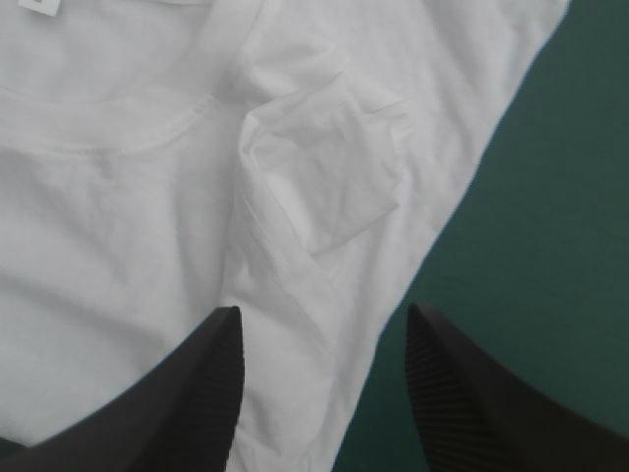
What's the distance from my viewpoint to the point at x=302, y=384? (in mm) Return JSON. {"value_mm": 227}
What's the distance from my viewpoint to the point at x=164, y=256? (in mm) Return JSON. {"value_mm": 234}
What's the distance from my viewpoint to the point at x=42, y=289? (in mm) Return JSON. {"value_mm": 235}
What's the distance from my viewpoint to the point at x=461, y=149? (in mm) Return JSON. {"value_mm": 225}
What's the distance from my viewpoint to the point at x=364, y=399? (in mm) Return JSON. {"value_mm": 251}
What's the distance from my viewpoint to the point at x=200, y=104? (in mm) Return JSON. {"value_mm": 221}
